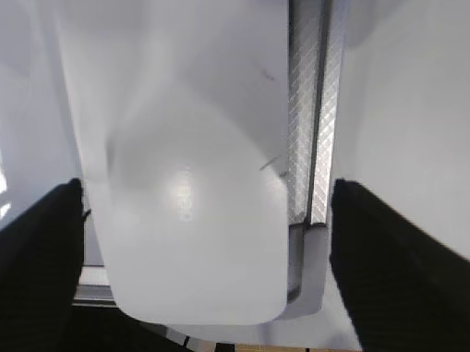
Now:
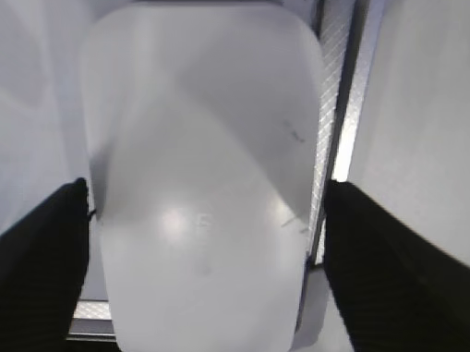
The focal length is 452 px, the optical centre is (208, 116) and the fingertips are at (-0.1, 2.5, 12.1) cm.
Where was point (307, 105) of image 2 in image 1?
[276, 47]
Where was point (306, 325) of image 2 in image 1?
[306, 291]
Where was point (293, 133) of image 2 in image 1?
[263, 72]
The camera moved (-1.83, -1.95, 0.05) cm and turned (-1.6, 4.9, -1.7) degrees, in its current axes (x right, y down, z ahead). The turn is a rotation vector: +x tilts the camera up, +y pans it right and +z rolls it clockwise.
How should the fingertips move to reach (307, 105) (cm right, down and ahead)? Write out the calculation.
In image 1: (276, 47)
Lens distortion: small
Without the rotation = (276, 47) rotated by (1.6, -4.9, 1.7) degrees = (239, 36)
Disparity in y = 36 - 105 = -69 px
Pixels from centre = 36 - 116 = -80 px
Depth = (focal length * move down - pixels from centre * move ahead) / disparity = (452 * (-1.95) - (-80) * 0.05) / (-69) = (-881.4 - (-4)) / (-69) = -877.4 / (-69) = 12.7 cm
Right of the camera = (x - centre x) * depth / focal length = (307 - 208) * 12.7 / 452 = 2.8 cm
Down from the camera = (y - centre y) * depth / focal length = (105 - 116) * 12.7 / 452 = -0.3 cm
From the fingertips = (right, down, depth) - fingertips = (2.8, -0.3, 12.7) - (-0.1, 2.5, 12.1) = (2.9, -2.8, 0.6) cm
Between the fingers? no
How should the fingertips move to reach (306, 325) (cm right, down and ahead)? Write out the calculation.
In image 1: (306, 291)
Lens distortion: small
Without the rotation = (306, 291) rotated by (1.6, -4.9, 1.7) degrees = (260, 276)
Disparity in y = 276 - 325 = -49 px
Pixels from centre = 276 - 116 = 160 px
Depth = (focal length * move down - pixels from centre * move ahead) / disparity = (452 * (-1.95) - 160 * 0.05) / (-49) = (-881.4 - 8) / (-49) = -889.4 / (-49) = 18.2 cm
Right of the camera = (x - centre x) * depth / focal length = (306 - 208) * 18.2 / 452 = 3.9 cm
Down from the camera = (y - centre y) * depth / focal length = (325 - 116) * 18.2 / 452 = 8.4 cm
From the fingertips = (right, down, depth) - fingertips = (3.9, 8.4, 18.2) - (-0.1, 2.5, 12.1) = (4.0, 5.9, 6.1) cm
Between the fingers? no
